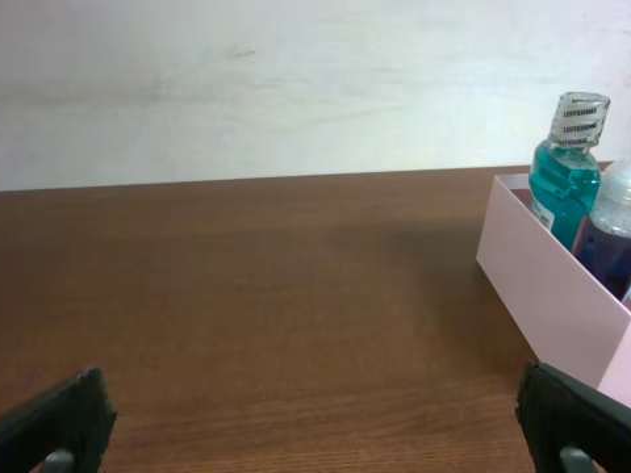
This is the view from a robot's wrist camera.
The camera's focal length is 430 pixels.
- L/R offset to the teal bottle at [564, 178] from the tips?
- Around 17.4 centimetres to the right.
- How far is the teal bottle at [564, 178] from me, looking through this camera?
- Close to 30.1 centimetres.
